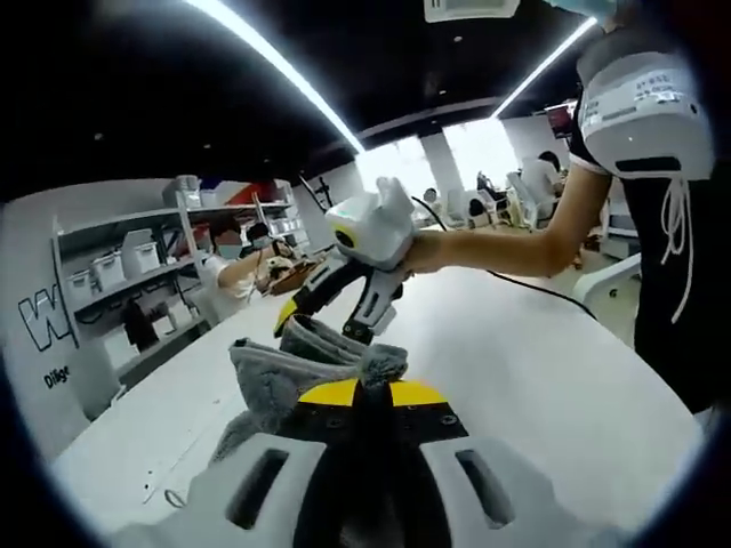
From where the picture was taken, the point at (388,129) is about 4.19 metres away.
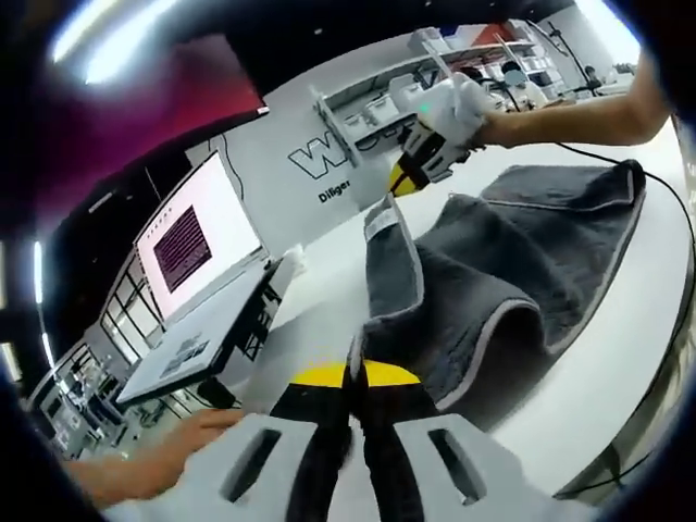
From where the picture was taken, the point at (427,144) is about 0.26 metres away.
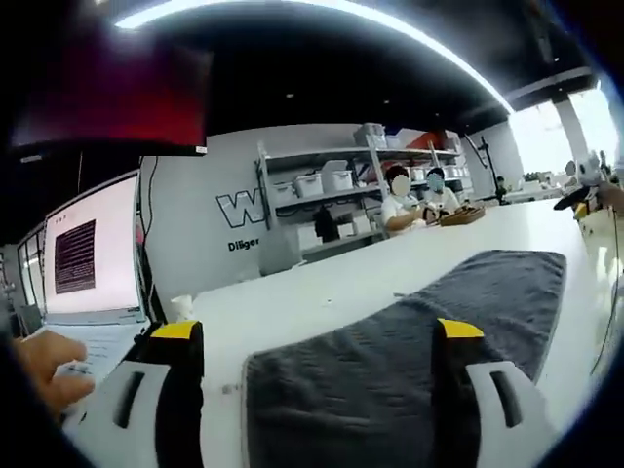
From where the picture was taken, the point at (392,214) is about 1.63 metres away.
